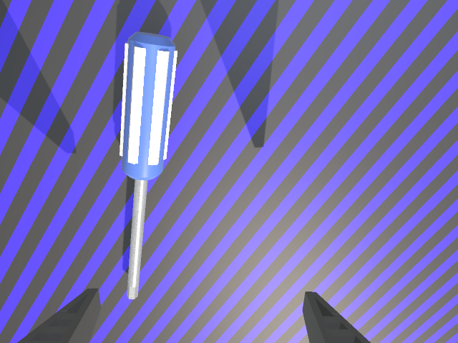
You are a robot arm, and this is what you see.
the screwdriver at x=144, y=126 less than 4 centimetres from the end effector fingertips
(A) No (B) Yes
A

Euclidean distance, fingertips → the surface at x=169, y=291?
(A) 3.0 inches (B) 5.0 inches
A

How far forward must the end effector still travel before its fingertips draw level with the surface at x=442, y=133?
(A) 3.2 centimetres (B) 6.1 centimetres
B

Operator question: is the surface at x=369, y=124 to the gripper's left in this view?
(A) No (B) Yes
A

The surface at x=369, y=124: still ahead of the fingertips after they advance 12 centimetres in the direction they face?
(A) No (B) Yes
A

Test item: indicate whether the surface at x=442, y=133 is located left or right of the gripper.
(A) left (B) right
B

